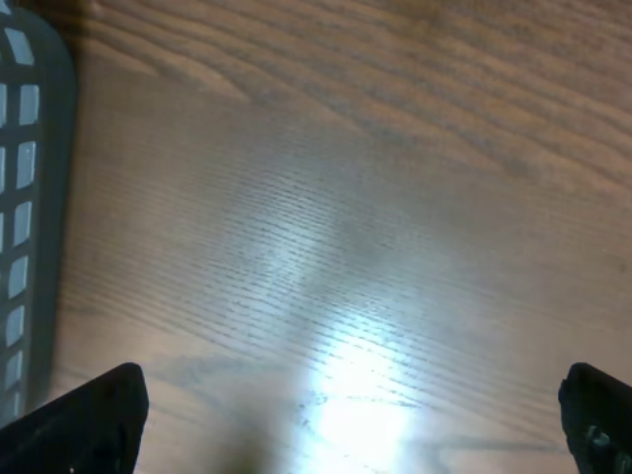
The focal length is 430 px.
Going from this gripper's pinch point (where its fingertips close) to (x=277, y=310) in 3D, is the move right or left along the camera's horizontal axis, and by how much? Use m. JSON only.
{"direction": "left", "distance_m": 0.034}

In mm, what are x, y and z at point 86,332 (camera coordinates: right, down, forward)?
(-180, 75, 351)

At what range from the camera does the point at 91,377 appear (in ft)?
1.197

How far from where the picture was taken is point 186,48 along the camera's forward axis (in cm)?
26.8

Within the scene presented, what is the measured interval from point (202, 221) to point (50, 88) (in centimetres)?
11.4

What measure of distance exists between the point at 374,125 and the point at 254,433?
26.2 centimetres

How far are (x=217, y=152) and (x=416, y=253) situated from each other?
14.6 cm

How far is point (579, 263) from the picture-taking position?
0.261 meters

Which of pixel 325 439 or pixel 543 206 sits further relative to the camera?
pixel 325 439

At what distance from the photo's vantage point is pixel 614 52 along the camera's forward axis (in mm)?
223

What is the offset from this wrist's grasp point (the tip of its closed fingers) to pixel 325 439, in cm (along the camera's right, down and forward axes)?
(0.1, 12.8, 24.7)

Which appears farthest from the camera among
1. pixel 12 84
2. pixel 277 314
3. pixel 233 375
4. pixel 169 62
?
pixel 233 375

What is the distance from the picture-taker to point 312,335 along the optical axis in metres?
0.314

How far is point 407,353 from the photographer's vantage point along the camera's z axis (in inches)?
11.99

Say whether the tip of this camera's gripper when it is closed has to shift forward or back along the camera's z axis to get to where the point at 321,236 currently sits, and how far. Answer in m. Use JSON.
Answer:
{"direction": "forward", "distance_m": 0.194}

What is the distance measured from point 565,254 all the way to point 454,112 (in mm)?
116

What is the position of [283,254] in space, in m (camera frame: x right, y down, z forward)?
(-0.021, 0.012, 0.298)

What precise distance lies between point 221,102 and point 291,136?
49mm

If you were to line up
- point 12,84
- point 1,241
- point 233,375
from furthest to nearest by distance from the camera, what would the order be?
1. point 233,375
2. point 1,241
3. point 12,84

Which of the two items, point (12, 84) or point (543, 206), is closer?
point (12, 84)

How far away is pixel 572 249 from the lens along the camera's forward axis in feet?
0.852

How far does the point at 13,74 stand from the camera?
22.4 centimetres

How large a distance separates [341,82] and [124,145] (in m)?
0.151

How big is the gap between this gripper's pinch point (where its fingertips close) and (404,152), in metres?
0.194

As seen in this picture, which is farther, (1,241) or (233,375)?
(233,375)

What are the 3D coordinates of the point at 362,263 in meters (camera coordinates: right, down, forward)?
(0.032, 0.018, 0.289)

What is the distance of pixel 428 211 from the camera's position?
10.63 inches
